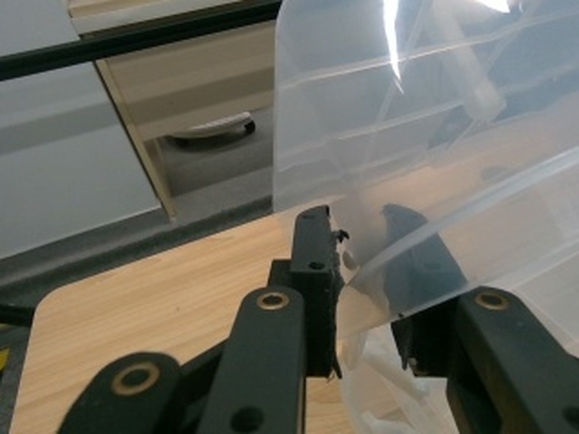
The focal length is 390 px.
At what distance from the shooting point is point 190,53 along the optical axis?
1260 millimetres

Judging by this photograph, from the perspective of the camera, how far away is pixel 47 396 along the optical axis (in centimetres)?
34.7

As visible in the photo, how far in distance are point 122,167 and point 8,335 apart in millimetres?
598

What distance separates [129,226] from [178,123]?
0.424 metres

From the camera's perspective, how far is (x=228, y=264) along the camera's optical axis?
17.06 inches

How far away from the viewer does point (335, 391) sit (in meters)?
0.306

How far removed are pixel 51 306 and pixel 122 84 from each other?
1000 millimetres

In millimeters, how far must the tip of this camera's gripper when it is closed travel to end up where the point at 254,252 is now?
336

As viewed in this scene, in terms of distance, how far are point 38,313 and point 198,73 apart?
1.048m

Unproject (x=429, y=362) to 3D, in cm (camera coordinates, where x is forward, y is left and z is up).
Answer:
(8.1, -3.0, -3.1)

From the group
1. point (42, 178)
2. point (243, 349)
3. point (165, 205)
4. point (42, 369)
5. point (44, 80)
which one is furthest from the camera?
point (165, 205)

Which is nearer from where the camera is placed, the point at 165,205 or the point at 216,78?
the point at 216,78

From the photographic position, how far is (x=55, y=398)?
0.345 meters

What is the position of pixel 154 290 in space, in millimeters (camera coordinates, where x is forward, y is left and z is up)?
(423, 141, -77)

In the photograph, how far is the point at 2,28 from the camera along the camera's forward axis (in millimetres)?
1046

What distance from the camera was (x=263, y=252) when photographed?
1.442 ft

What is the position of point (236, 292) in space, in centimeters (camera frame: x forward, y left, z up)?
(40.2, 5.3, -7.6)

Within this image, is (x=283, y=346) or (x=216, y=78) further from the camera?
(x=216, y=78)

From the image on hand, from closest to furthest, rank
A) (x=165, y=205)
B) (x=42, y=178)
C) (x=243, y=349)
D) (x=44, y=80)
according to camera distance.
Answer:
(x=243, y=349)
(x=44, y=80)
(x=42, y=178)
(x=165, y=205)

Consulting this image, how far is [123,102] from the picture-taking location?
1272mm

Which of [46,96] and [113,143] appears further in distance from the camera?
[113,143]

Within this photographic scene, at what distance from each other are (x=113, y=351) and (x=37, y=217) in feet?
3.940

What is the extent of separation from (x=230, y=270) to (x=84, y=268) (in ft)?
3.848

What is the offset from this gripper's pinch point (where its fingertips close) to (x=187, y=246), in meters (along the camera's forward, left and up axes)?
(0.354, 0.136, -0.027)

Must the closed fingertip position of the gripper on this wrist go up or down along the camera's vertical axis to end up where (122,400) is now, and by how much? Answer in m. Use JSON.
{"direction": "down", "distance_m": 0.018}

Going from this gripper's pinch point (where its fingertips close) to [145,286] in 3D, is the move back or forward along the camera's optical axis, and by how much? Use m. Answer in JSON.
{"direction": "forward", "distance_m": 0.316}

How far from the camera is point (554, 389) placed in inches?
1.96
